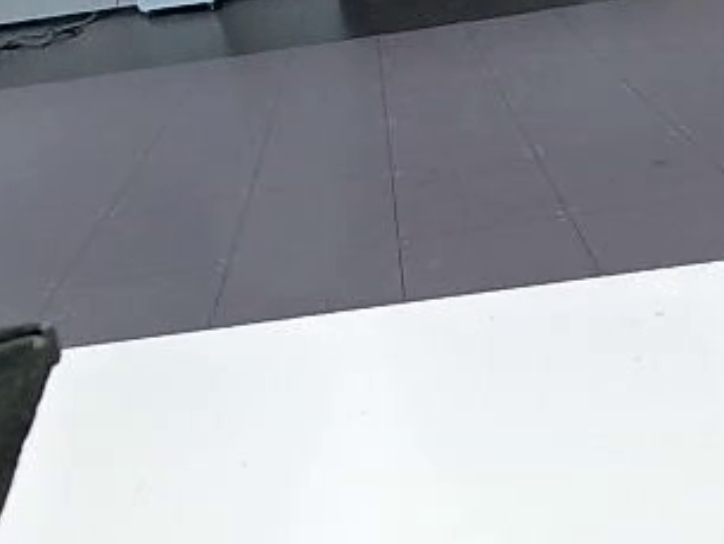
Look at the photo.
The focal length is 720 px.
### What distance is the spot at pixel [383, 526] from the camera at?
32.3 cm

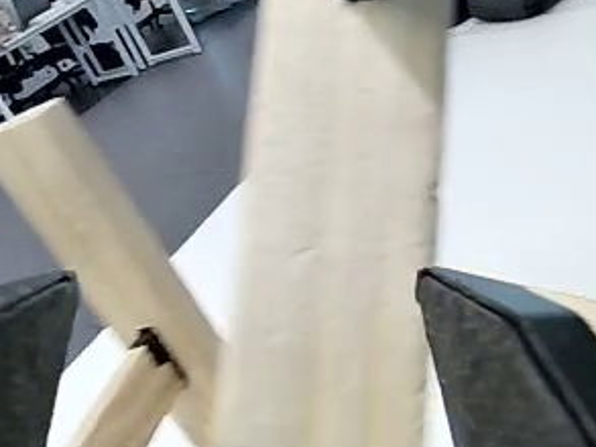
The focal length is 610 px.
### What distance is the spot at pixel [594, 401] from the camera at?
5.9 cm

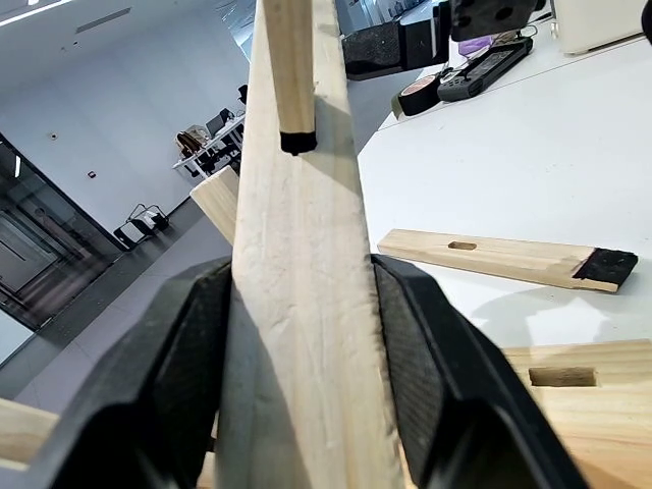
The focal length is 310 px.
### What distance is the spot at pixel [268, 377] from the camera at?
7.3 cm

